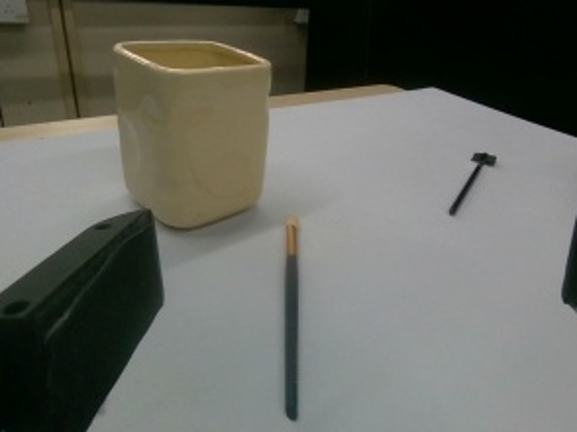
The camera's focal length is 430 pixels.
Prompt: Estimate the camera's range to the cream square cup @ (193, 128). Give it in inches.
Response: 10.0 in

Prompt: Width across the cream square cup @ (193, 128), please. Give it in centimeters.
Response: 10.0 cm

